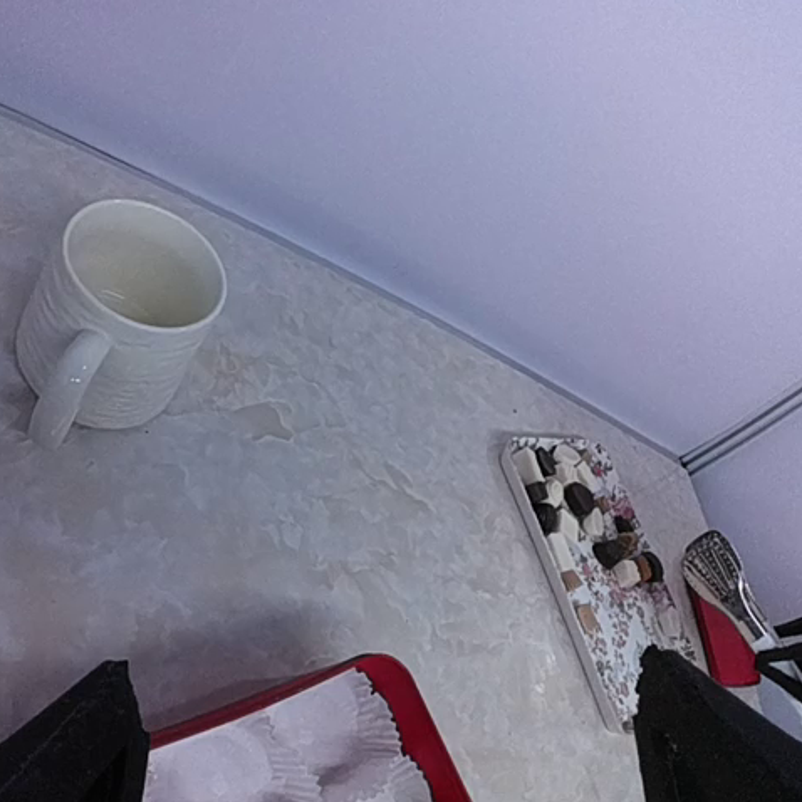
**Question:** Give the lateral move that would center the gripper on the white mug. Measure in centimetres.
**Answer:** 11.9 cm left.

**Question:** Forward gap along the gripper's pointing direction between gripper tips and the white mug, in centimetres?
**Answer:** 17.8 cm.

